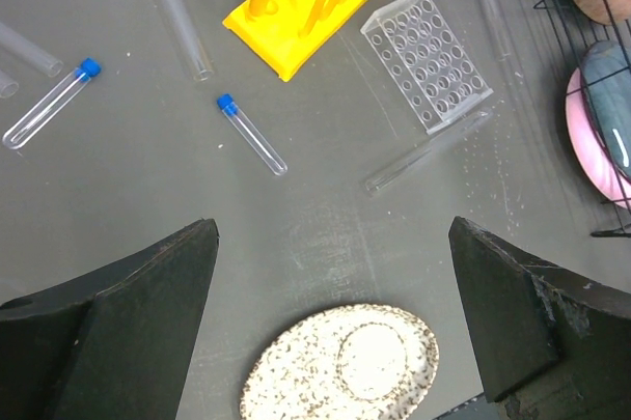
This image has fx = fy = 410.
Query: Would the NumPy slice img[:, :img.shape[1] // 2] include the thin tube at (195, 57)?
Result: yes
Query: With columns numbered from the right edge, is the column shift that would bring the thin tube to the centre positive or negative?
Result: negative
